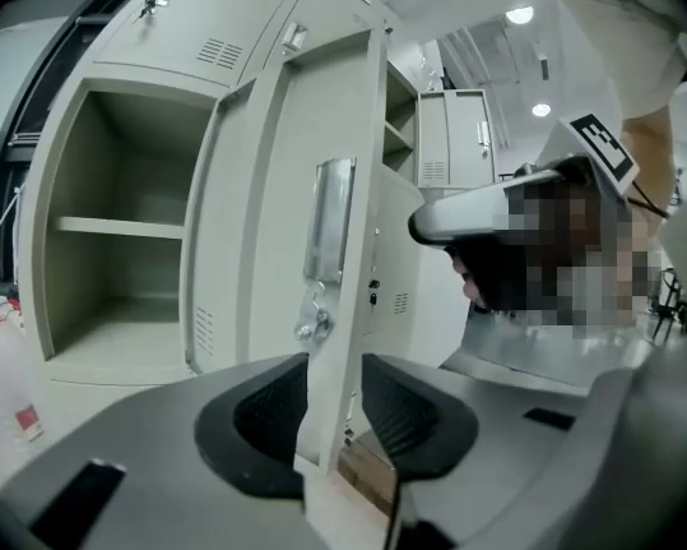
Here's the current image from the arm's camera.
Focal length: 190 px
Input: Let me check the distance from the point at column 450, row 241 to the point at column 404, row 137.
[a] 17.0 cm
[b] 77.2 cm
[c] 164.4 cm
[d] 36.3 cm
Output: [b] 77.2 cm
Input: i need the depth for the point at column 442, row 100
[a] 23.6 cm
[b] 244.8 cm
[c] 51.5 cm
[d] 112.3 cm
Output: [c] 51.5 cm
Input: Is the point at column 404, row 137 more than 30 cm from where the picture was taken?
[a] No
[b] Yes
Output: [b] Yes
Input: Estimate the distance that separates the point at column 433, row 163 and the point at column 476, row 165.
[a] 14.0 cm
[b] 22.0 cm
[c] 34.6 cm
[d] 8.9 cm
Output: [a] 14.0 cm
